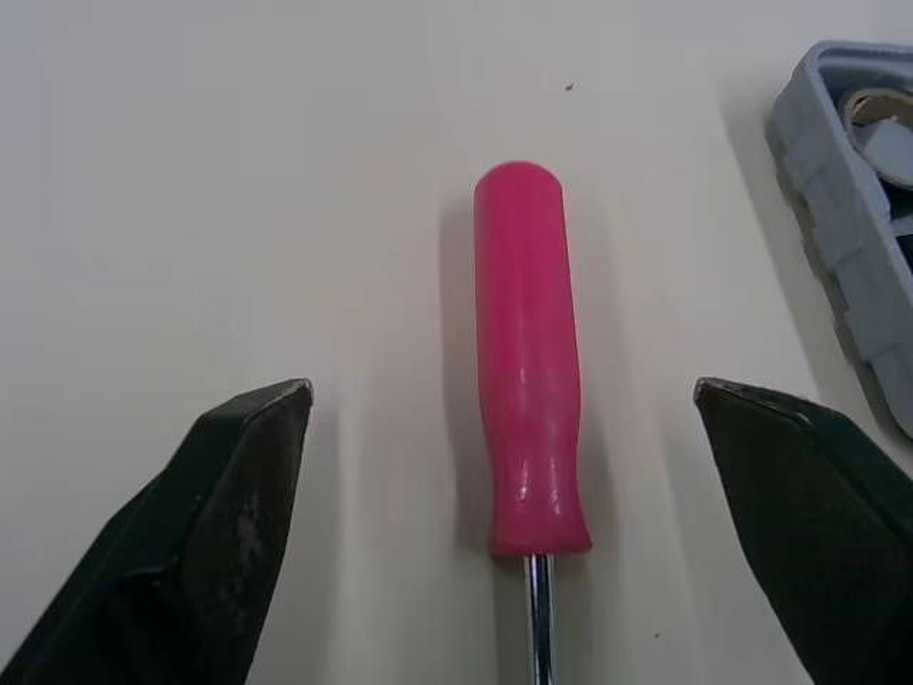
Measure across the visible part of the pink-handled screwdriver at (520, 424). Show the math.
True size ~ 1.8 cm
Opposite edges: (484, 427), (578, 420)
Size in the image = sqrt((578 - 484)**2 + (427 - 420)**2) = 94 px
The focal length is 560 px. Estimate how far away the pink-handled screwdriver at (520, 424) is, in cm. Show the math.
Depth = focal length * true size / size in the image = 560 * 1.8 / 94 = 10.7 cm
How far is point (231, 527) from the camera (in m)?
0.07
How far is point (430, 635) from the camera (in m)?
0.10
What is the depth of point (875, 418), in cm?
13.3
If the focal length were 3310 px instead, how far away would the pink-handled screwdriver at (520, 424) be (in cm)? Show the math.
Depth = focal length * true size / size in the image = 3310 * 1.8 / 94 = 63.4 cm
